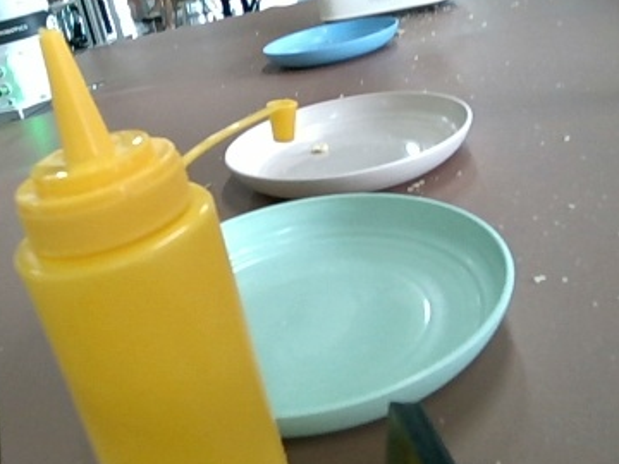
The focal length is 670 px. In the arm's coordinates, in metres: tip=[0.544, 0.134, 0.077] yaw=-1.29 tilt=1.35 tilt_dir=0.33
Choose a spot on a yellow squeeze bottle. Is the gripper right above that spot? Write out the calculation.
Yellow squeeze bottle: at (122, 255)
Spot straight below the gripper: (199, 415)
Error right in the image ~ -0.002 m
Error up in the image ~ -0.011 m (as if seen from straight overhead; perspective puts the point's pixel above the landing spot)
Image right, in the arm's axes = (cos(yaw), sin(yaw)) = (cos(-1.29), sin(-1.29)) = (0.277, -0.961)
Image up, in the arm's axes = (-sin(yaw), cos(yaw)) = (0.961, 0.277)
Move = error right * image right + error up * image up = -0.002 * (0.277, -0.961) + (-0.011) * (0.961, 0.277) = (-0.011, -0.001) m
Goal = tip + move = (0.544, 0.134) + (-0.011, -0.001) = (0.533, 0.133) m
Length of the move = sqrt((-0.011)**2 + (-0.001)**2) = 0.011 m
Lined up (within 0.02 m)? 0.011 < 0.02, so yes
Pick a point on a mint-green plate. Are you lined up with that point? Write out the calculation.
Mint-green plate: at (373, 294)
Spot straight below the gripper: (199, 415)
Error right in the image ~ 0.062 m
Error up in the image ~ 0.168 m
Image right, in the arm's axes = (cos(yaw), sin(yaw)) = (cos(-1.29), sin(-1.29)) = (0.277, -0.961)
Image up, in the arm's axes = (-sin(yaw), cos(yaw)) = (0.961, 0.277)
Move = error right * image right + error up * image up = 0.062 * (0.277, -0.961) + 0.168 * (0.961, 0.277) = (0.179, -0.013) m
Goal = tip + move = (0.544, 0.134) + (0.179, -0.013) = (0.723, 0.121) m
Length of the move = sqrt(0.179**2 + (-0.013)**2) = 0.179 m
Lined up (within 0.02 m)? 0.179 >= 0.02, so no
